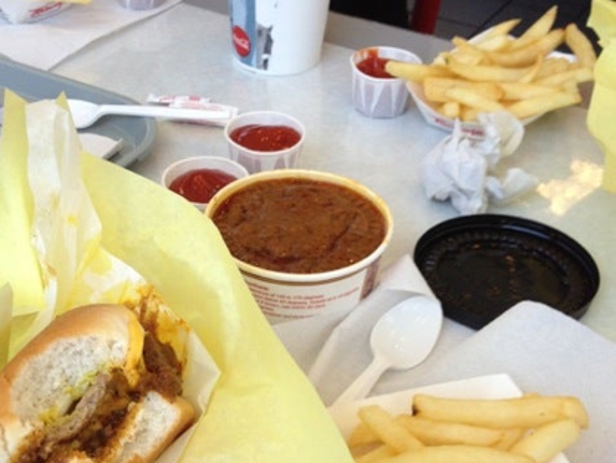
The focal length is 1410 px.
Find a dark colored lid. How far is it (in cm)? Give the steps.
Position in the image: (504, 267)
Endpoints: (414, 260), (599, 276)
Size in the image = √((599 - 414)² + (276 - 260)²) = 186 px
True size ≈ 12.2 cm
Distance = focal length × true size / size in the image = 1410 × 12.2 / 186 = 92.5 cm
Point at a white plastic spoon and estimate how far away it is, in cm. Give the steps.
Position in the image: (128, 109)
Endpoints: (70, 111), (229, 114)
Size in the image = √((229 - 70)² + (114 - 111)²) = 159 px
True size ≈ 12.1 cm
Distance = focal length × true size / size in the image = 1410 × 12.1 / 159 = 107.3 cm
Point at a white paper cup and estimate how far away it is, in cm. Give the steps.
Position in the image: (310, 283)
Endpoints: (230, 185), (358, 301)
Size in the image = √((358 - 230)² + (301 - 185)²) = 173 px
True size ≈ 10.5 cm
Distance = focal length × true size / size in the image = 1410 × 10.5 / 173 = 85.6 cm
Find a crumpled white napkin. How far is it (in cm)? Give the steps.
Position in the image: (476, 165)
Endpoints: (426, 195), (522, 139)
Size in the image = √((522 - 426)² + (195 - 139)²) = 111 px
True size ≈ 7.8 cm
Distance = focal length × true size / size in the image = 1410 × 7.8 / 111 = 99.1 cm
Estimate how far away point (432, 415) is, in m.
0.79
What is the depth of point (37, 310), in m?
0.72
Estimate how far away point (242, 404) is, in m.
0.69
